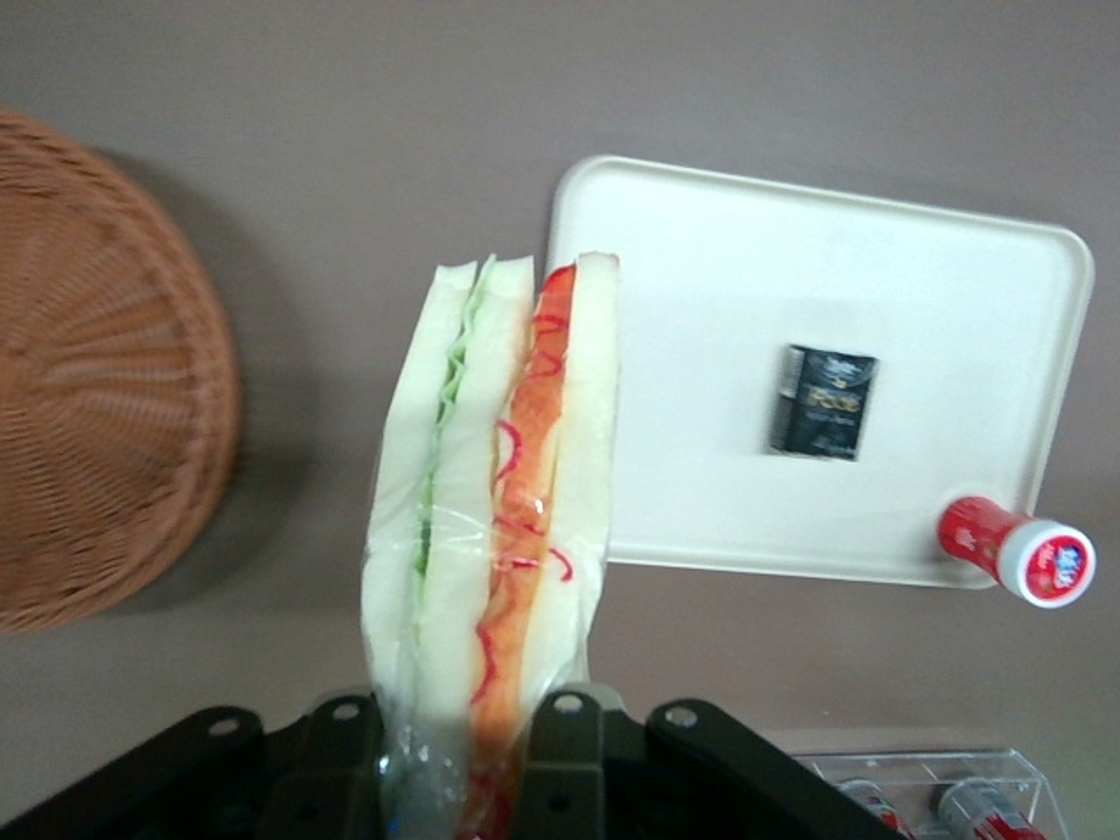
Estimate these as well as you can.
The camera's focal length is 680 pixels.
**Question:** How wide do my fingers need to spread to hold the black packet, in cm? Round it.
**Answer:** The span of the black packet from edge to edge is 5 centimetres.

